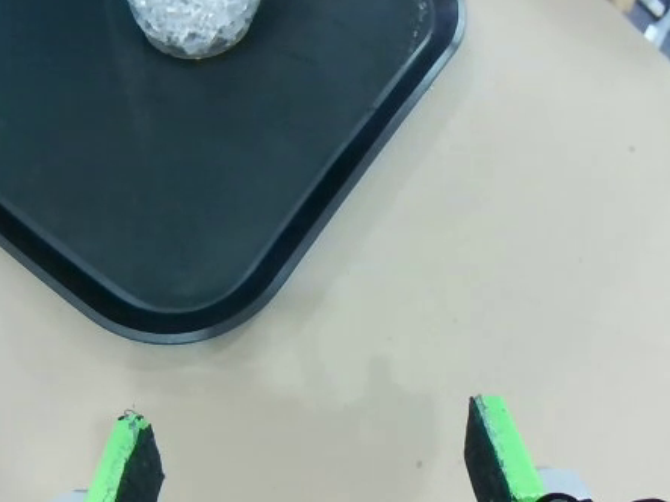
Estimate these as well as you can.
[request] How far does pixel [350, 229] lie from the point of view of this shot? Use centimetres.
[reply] Estimated at 26.4 centimetres.
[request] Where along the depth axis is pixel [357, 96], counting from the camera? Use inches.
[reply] Pixel [357, 96] sits about 10.9 inches away.
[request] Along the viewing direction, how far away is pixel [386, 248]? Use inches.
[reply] Somewhere near 10.4 inches.
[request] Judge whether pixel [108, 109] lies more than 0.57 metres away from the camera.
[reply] No.
